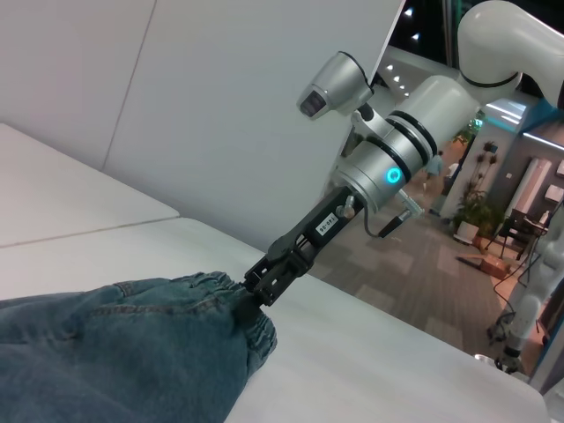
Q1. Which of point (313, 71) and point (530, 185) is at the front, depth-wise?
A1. point (313, 71)

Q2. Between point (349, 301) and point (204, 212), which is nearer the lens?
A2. point (349, 301)

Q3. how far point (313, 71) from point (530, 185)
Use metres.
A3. 4.773

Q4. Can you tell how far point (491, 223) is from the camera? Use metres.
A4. 5.144

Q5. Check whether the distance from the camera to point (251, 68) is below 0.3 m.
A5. No

